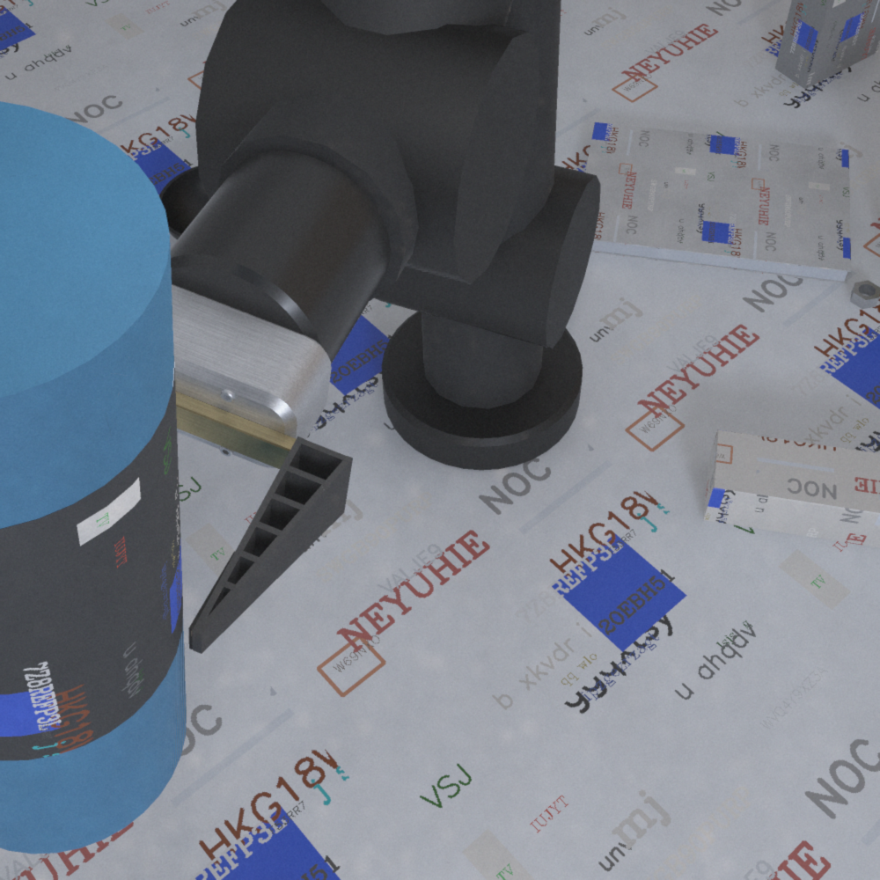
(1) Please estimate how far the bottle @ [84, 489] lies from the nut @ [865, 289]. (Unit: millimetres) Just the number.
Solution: 784
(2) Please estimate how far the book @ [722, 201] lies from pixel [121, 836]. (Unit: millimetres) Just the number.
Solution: 654
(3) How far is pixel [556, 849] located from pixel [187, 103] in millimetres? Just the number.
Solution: 736
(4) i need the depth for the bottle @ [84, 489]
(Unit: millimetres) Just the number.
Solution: 244
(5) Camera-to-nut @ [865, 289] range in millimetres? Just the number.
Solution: 905
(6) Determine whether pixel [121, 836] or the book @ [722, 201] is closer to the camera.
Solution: pixel [121, 836]
